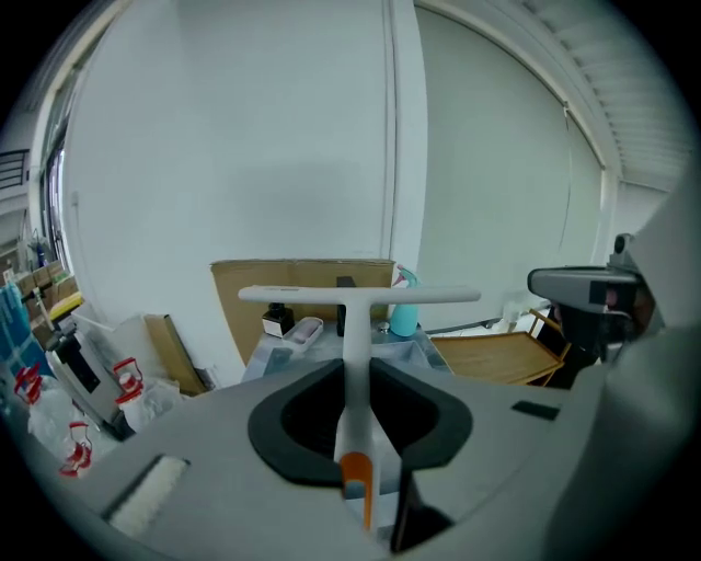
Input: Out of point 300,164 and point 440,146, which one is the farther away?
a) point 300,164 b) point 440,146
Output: b
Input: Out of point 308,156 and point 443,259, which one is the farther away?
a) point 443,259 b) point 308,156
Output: a
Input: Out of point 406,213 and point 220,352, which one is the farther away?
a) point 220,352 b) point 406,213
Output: a
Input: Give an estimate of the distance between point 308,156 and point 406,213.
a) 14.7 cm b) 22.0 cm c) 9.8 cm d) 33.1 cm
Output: d
